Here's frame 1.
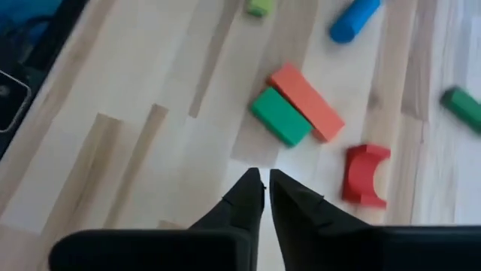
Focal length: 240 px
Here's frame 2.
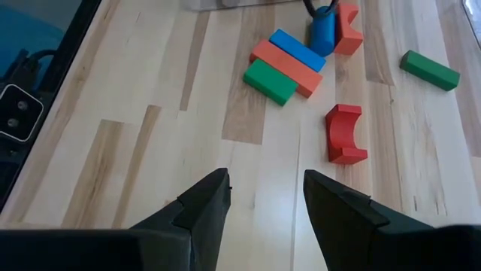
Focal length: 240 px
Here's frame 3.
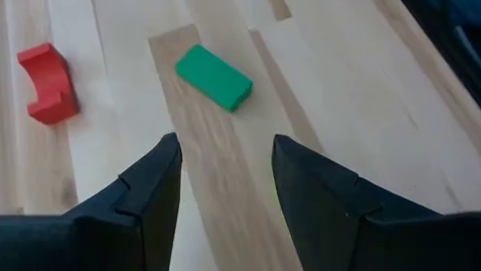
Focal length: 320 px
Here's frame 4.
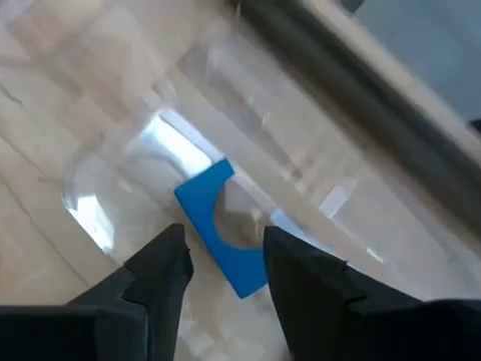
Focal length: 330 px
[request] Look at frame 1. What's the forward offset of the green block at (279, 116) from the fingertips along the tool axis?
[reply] The axial distance from the jaws to the green block at (279, 116) is 139 millimeters.
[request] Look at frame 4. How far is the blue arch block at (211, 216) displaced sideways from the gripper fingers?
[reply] The left/right displacement of the blue arch block at (211, 216) relative to the tool tip is 3 millimeters to the left.
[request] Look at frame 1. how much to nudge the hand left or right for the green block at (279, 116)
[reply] With respect to the gripper tips, the lateral displacement of the green block at (279, 116) is 24 millimeters to the right.
